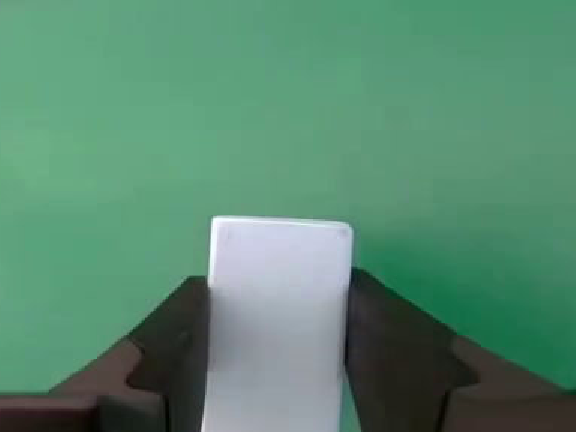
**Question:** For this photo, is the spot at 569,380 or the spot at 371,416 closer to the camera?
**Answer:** spot at 371,416

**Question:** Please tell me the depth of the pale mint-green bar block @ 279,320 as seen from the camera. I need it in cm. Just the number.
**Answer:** 9.8

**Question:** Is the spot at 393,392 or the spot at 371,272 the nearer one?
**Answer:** spot at 393,392

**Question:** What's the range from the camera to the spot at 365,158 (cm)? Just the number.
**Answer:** 14.4

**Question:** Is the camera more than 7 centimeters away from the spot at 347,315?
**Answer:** Yes

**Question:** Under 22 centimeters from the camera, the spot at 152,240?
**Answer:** Yes

